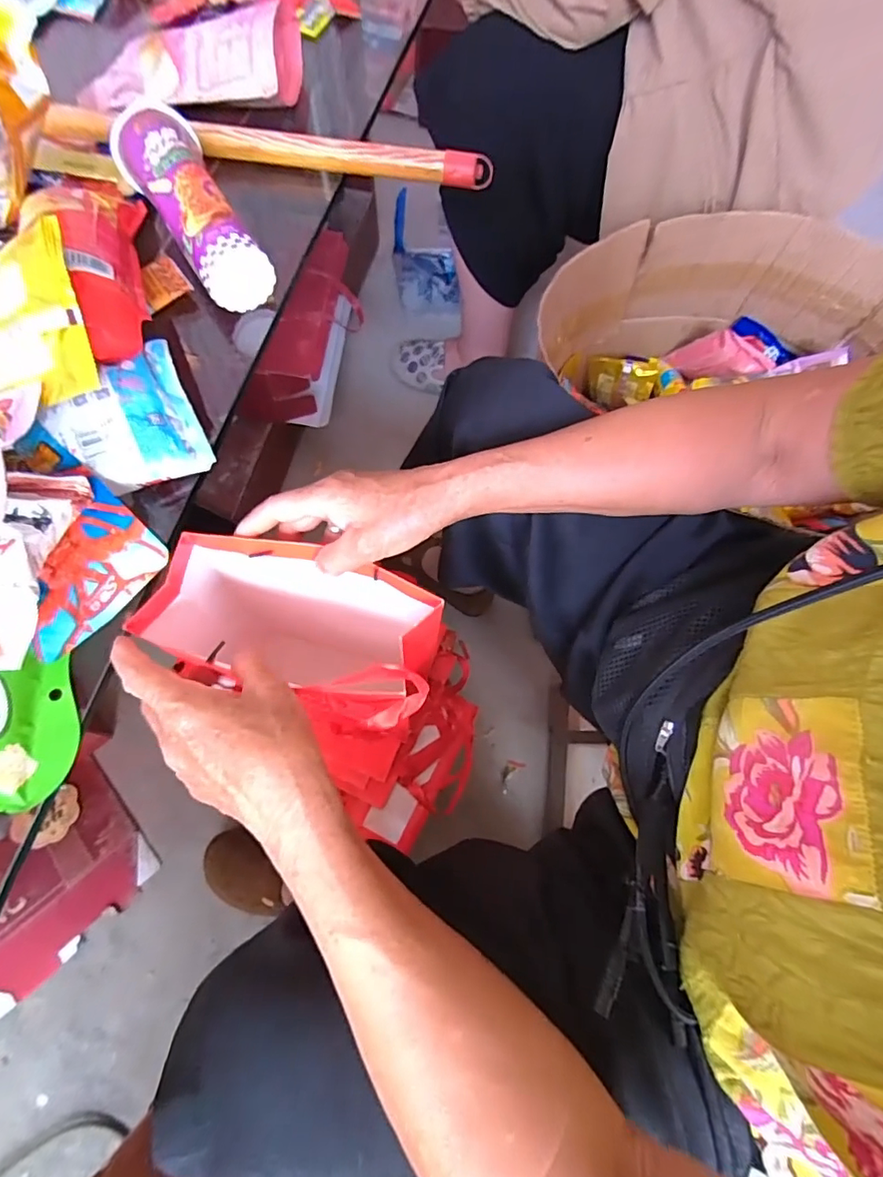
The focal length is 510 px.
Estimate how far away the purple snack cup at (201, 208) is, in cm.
43.0
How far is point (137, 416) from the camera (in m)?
0.35
